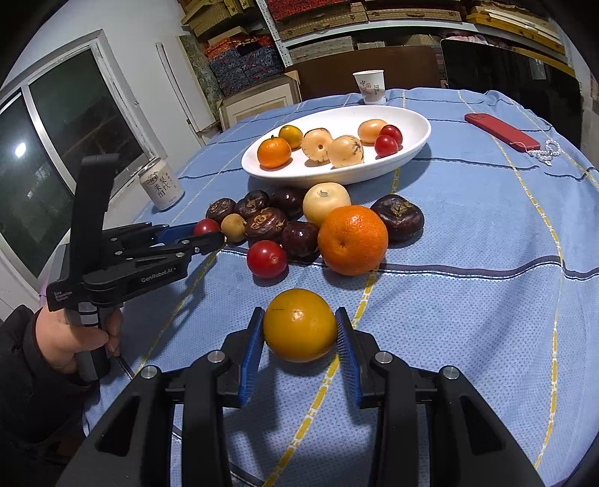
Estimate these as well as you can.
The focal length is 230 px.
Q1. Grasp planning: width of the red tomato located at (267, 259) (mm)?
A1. 30 mm.

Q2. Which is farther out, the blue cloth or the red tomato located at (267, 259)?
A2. The red tomato.

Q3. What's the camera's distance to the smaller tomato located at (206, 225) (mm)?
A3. 222 mm.

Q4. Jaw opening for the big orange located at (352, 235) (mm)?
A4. 45 mm.

